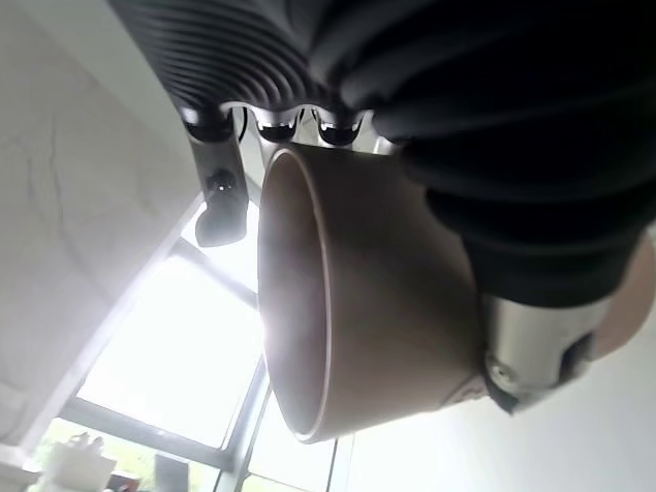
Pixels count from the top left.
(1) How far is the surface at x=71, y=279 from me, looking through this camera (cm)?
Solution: 139.8 cm.
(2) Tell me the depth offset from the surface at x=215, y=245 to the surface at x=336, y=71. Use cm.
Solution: -8.2 cm.
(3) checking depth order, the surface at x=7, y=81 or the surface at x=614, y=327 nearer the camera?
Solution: The surface at x=614, y=327.
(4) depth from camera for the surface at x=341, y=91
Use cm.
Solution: 6.6 cm.
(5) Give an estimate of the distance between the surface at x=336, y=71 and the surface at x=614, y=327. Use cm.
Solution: 13.2 cm.
